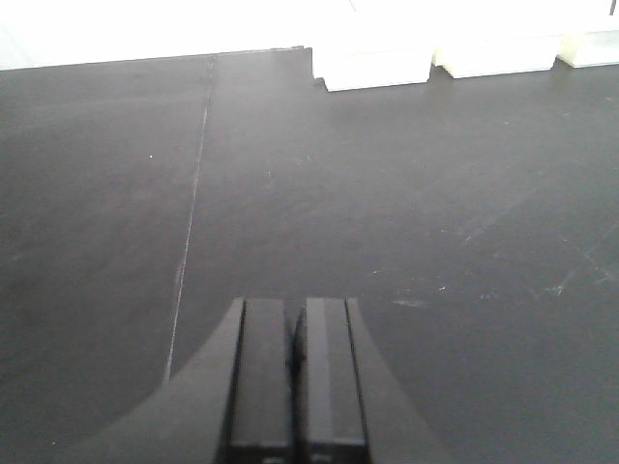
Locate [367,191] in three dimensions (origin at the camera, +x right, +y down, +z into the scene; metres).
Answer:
(0.058, -0.016, 0.406)

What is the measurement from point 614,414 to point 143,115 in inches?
20.62

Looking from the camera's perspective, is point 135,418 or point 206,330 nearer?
point 135,418

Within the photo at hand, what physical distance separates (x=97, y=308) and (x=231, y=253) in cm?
9.5

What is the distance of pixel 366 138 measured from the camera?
0.485 metres

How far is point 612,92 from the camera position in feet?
1.765

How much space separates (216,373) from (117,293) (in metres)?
0.265

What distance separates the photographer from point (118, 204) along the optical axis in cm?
41.4

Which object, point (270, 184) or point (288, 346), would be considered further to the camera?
point (270, 184)

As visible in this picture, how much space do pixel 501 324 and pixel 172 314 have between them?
0.654ft

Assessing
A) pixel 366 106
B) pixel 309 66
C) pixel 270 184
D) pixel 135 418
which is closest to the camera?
pixel 135 418

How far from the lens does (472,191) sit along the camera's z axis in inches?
15.62

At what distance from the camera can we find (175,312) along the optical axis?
304 millimetres

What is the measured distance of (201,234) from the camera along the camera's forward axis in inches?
14.66

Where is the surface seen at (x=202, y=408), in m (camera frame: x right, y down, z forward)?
(-0.014, 0.030, 0.072)

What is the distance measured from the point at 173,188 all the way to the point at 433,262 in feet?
0.775

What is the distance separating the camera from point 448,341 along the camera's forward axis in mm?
273

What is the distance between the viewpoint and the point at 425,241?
0.348m

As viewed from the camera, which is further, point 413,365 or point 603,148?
point 603,148

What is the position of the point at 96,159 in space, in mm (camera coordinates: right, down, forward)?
(-204, -51, 485)

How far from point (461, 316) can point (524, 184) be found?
6.70 inches

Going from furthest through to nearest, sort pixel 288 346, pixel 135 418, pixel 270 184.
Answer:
pixel 270 184 → pixel 288 346 → pixel 135 418

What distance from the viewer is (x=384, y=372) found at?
85mm
